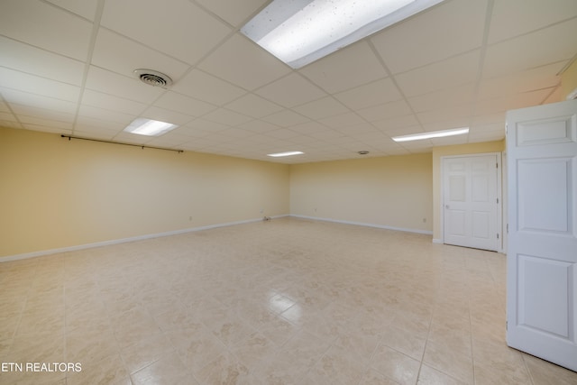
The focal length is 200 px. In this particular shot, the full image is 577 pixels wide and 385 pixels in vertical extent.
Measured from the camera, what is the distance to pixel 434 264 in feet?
12.3

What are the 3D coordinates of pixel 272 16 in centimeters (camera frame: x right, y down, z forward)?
(-10, -112, 125)

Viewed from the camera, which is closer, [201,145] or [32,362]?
[32,362]

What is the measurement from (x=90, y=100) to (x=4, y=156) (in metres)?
3.13

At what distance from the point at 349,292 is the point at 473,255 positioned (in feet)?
11.3

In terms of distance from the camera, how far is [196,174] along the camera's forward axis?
6449 millimetres

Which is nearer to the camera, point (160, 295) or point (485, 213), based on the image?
point (160, 295)

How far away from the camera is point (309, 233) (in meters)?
6.25

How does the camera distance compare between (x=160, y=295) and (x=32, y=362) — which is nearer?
(x=32, y=362)

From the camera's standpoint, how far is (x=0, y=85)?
214 cm

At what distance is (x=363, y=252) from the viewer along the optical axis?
4.39 meters

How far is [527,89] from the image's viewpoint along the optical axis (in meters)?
2.10

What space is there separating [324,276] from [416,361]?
1663mm

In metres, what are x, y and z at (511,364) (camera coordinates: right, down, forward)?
(1.86, 1.44, 1.64)

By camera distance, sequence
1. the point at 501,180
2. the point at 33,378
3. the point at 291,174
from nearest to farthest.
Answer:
the point at 33,378 < the point at 501,180 < the point at 291,174

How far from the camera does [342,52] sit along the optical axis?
1548 millimetres

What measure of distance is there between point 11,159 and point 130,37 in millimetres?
4811

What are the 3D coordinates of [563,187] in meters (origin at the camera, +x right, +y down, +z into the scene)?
(2.23, -0.04, 1.60)

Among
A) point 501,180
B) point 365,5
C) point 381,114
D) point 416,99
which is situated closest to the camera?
point 365,5

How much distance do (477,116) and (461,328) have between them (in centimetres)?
287

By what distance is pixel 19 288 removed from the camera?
2783 mm

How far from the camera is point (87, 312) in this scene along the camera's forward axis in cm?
230

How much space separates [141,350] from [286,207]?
308 inches
